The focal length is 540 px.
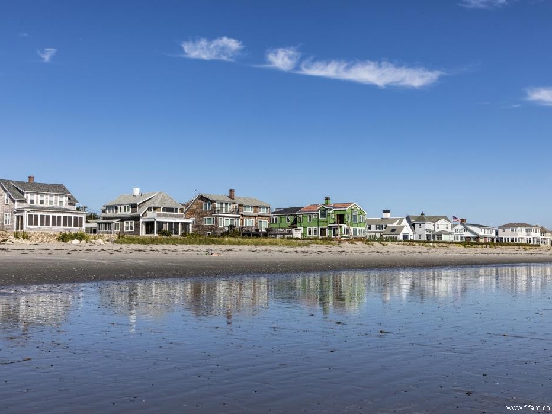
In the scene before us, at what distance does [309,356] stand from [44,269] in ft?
58.5

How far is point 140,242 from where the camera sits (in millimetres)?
45050

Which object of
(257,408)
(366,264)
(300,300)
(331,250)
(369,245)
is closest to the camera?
(257,408)

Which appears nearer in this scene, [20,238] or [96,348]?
[96,348]

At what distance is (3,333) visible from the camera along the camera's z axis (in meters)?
11.1

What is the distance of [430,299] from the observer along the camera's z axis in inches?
741

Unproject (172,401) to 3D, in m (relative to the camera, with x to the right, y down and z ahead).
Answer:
(-1.34, 2.52, 6.98)

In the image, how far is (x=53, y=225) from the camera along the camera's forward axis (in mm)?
64743

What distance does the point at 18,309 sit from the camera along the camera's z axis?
14029 mm

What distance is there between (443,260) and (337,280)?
24.5m

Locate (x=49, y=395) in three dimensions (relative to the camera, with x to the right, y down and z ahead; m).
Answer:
(-2.99, 2.49, 7.14)

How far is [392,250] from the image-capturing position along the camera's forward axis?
188ft

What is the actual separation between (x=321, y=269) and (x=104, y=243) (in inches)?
730

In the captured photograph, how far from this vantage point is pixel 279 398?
285 inches

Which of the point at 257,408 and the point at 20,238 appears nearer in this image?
the point at 257,408

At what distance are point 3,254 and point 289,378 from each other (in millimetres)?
25939

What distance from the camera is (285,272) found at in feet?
98.1

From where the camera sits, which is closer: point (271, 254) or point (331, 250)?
point (271, 254)

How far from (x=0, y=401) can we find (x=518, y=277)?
2948cm

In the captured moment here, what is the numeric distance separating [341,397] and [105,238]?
137 feet

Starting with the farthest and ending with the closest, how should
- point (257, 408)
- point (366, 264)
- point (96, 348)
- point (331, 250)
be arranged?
point (331, 250)
point (366, 264)
point (96, 348)
point (257, 408)

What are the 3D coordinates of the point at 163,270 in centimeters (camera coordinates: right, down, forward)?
(-558, 317, 2674)

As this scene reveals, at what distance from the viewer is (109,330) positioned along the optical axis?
11.8 metres
